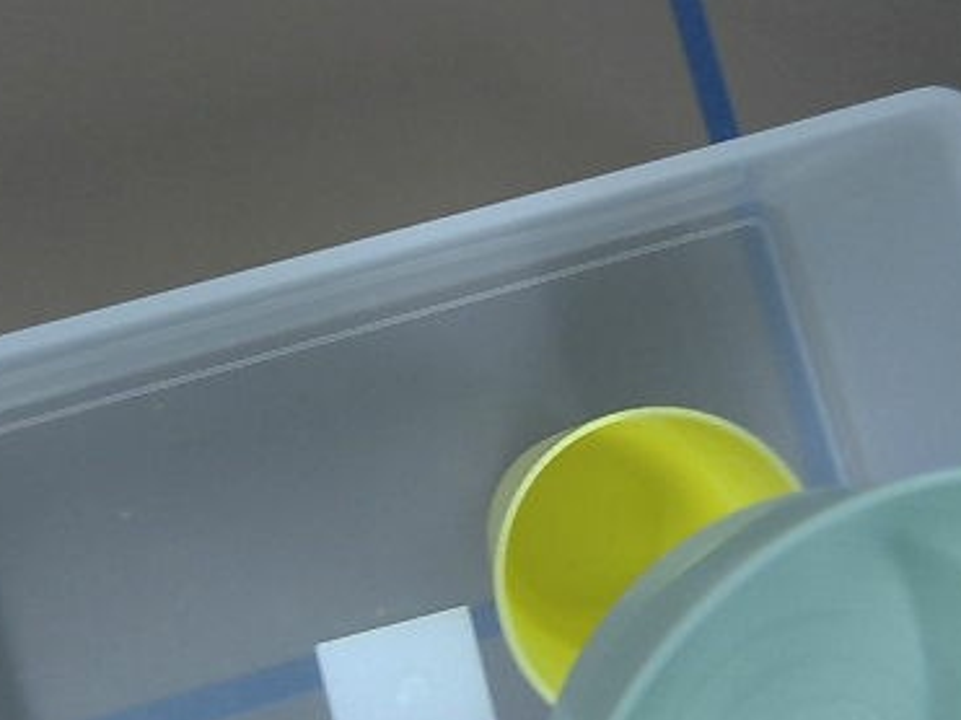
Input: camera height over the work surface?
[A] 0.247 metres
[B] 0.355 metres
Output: B
